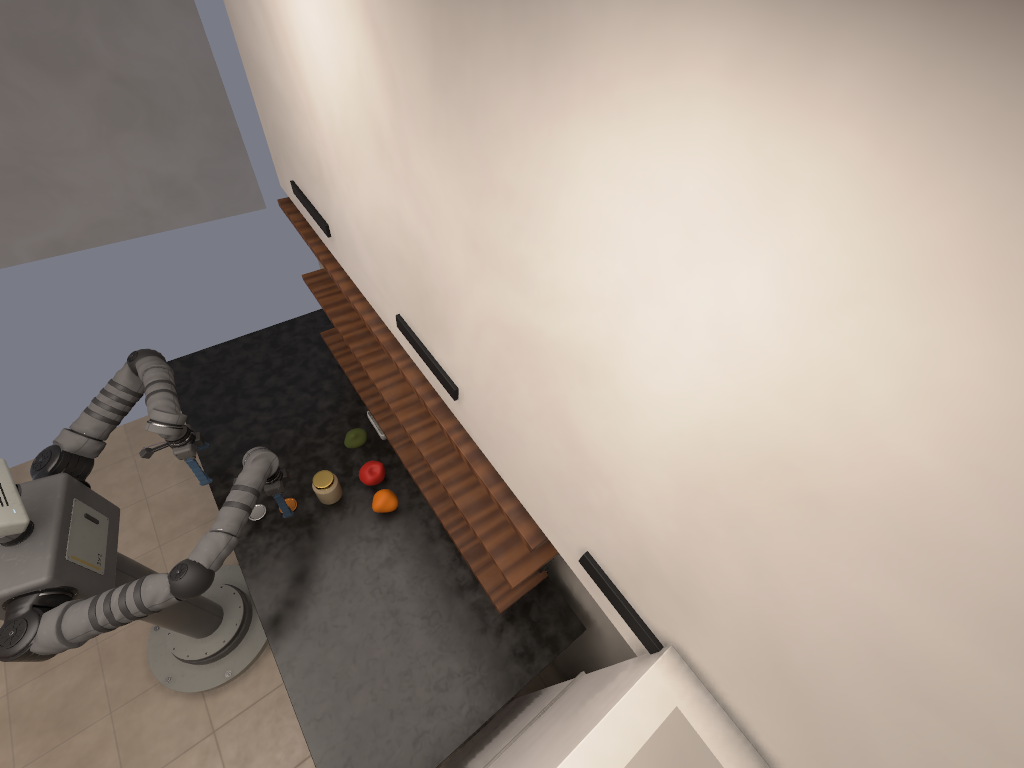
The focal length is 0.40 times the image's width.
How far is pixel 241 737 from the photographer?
1.892 metres

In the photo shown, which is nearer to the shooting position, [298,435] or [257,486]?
[257,486]

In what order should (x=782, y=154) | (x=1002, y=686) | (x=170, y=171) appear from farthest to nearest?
(x=170, y=171) → (x=1002, y=686) → (x=782, y=154)

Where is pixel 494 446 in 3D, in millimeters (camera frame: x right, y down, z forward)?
(-36, 127, 888)

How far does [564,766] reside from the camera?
1.778ft

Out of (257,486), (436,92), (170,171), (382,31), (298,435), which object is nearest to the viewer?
(436,92)

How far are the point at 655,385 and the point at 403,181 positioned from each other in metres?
0.536

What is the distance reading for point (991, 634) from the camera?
11.37 inches

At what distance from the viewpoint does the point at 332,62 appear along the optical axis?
74.1 cm

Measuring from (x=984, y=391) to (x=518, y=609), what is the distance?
1456 millimetres

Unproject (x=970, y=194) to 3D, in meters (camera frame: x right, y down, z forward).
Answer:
(0.224, -0.093, 0.214)

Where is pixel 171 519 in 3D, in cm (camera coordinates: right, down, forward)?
(-187.0, 74.4, 239.7)

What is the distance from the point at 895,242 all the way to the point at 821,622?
13.48 inches

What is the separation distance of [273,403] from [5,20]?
122.36 inches

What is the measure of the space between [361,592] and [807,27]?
1628 millimetres

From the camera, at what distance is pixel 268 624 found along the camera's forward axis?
53.32 inches

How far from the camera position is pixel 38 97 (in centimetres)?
287.6

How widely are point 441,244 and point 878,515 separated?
62.5cm

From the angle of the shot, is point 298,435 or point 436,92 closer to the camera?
point 436,92

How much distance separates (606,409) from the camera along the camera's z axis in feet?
1.731

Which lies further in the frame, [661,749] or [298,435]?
[298,435]

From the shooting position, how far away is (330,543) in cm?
152.0

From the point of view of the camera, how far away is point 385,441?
178.6 cm
